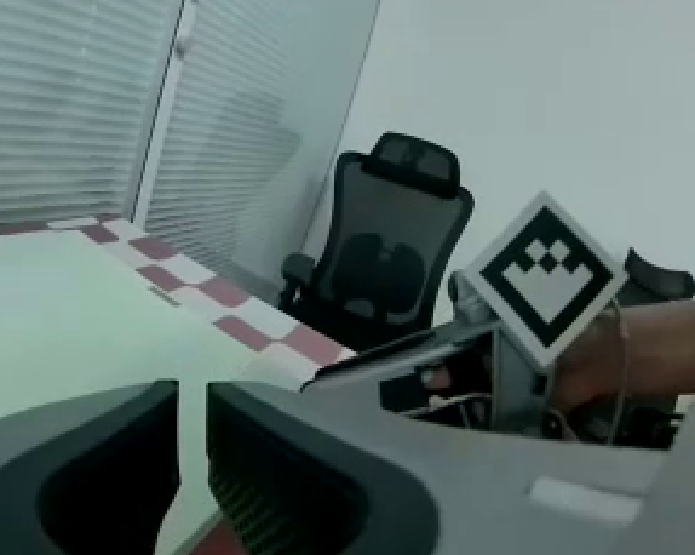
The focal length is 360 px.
Where along the depth axis is the folder at column 6, row 323, counting from the camera? Reply in plain English.
Answer:
Its depth is about 186 mm.
What's nearer the camera in this picture, pixel column 507, row 335 or pixel column 485, row 23? Reply in plain English.
Answer:
Looks like pixel column 507, row 335.
distance the folder at column 6, row 323 and pixel column 378, row 238
Reply in plain English.
Answer:
That's roughly 1281 mm.
Along the viewing direction, how far away is pixel column 378, row 238? Reply in plain English.
Answer:
Its depth is about 1403 mm.
